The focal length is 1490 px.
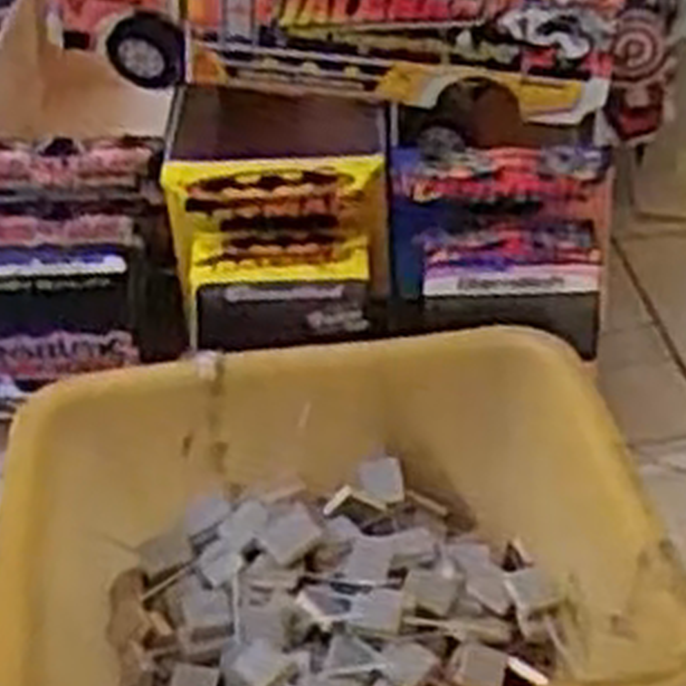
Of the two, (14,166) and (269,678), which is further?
(14,166)

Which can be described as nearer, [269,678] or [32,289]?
[269,678]

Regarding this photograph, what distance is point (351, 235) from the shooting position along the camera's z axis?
82.4 centimetres

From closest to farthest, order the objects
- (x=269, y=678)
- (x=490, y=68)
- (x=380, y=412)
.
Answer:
(x=269, y=678) < (x=380, y=412) < (x=490, y=68)

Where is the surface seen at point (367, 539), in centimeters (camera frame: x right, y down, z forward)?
(1.2, 9.4, 72.2)

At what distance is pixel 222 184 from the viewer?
82.1 cm

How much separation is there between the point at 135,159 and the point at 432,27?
7.34 inches

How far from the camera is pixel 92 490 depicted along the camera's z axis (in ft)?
2.469

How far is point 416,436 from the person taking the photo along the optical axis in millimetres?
764

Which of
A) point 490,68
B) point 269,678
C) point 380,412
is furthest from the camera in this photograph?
point 490,68

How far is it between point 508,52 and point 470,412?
8.78 inches

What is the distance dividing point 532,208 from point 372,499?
18.8 cm

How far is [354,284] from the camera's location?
0.835 metres

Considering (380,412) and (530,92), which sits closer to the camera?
(380,412)

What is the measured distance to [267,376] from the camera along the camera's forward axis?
0.743 meters

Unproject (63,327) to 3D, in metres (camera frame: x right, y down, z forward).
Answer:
(-0.155, -0.009, 0.853)

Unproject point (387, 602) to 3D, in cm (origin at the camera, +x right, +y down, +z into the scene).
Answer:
(2.1, 11.9, 69.6)

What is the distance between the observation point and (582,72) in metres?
0.848

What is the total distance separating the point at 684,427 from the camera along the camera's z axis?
88.2 cm

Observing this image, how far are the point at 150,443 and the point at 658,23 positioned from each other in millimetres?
513

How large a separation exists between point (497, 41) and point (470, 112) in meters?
0.064

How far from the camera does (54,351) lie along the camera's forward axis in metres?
0.857

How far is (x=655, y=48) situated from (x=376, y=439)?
441mm
